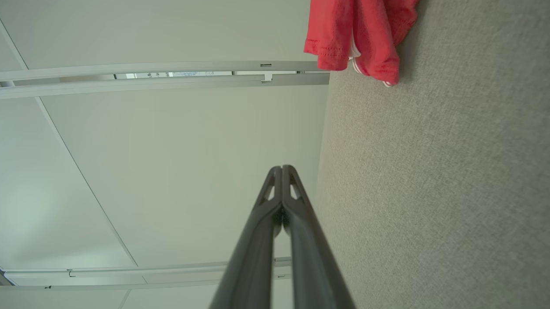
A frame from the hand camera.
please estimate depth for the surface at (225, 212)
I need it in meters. About 1.019 m.
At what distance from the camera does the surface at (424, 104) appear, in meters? About 0.169 m.
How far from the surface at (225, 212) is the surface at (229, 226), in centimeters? About 10.1 cm.
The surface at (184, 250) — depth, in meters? About 1.149 m.
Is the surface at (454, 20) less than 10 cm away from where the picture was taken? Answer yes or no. No.
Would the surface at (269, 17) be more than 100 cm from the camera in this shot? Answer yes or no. No.
